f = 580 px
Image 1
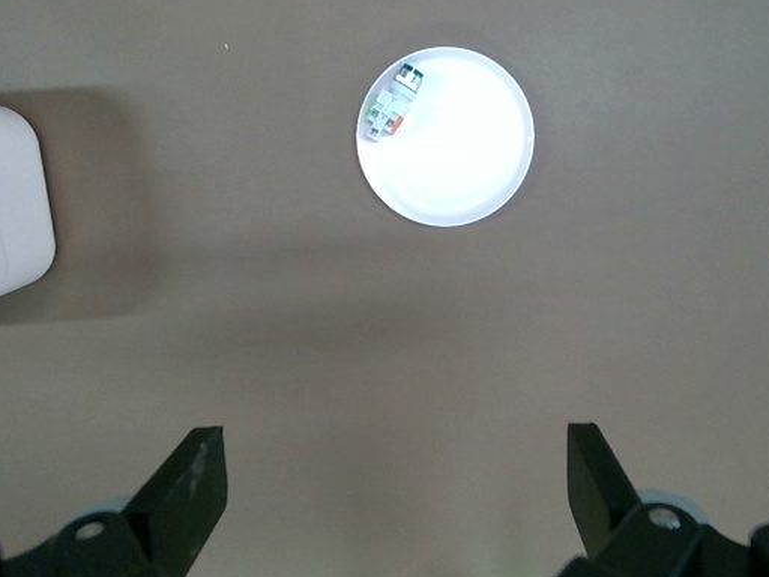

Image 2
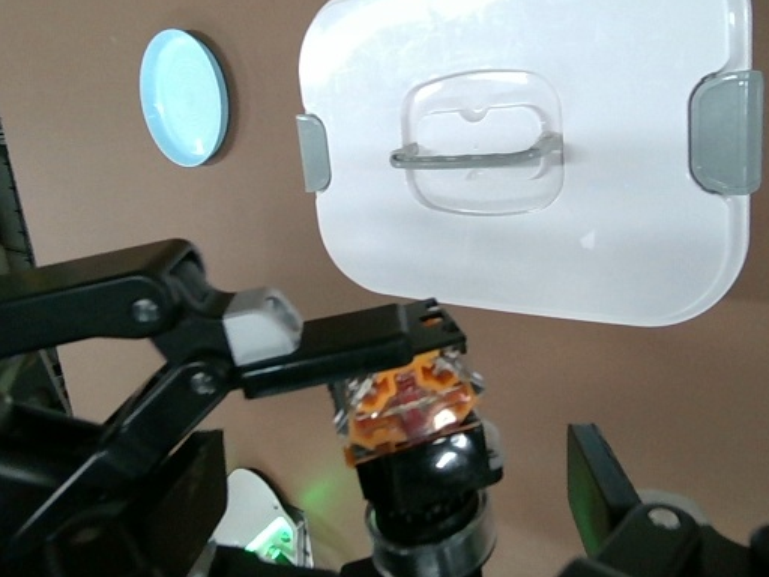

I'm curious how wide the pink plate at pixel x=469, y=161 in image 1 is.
My estimate is 18.5 centimetres.

